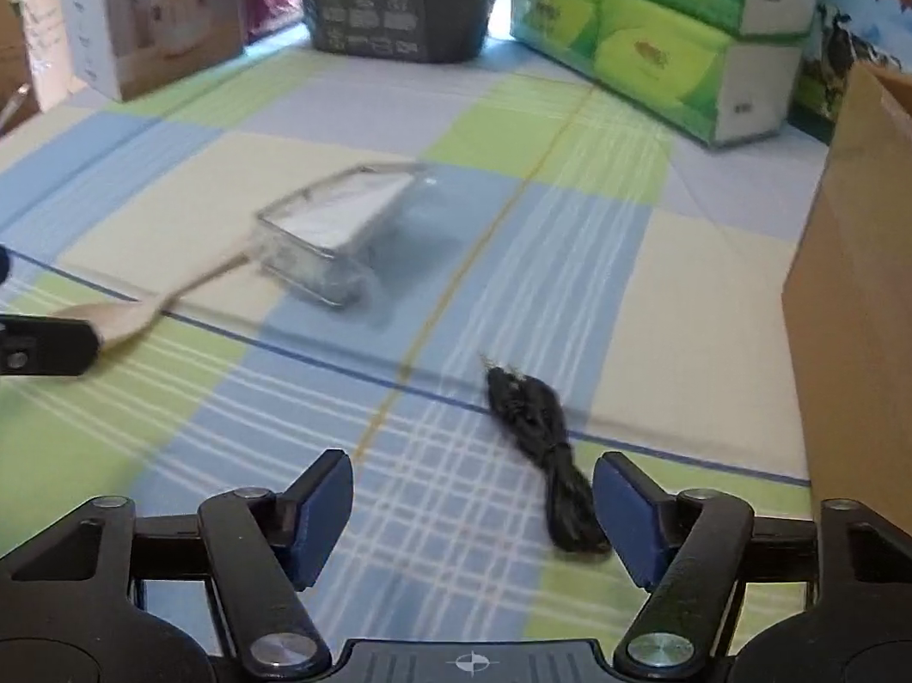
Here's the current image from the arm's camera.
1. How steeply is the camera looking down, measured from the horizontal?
about 44°
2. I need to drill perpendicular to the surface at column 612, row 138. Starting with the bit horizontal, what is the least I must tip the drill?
about 90°
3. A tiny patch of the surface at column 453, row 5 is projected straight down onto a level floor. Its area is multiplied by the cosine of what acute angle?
about 78°
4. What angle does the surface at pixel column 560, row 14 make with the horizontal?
about 88°
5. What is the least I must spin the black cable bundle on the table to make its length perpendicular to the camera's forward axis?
about 72°
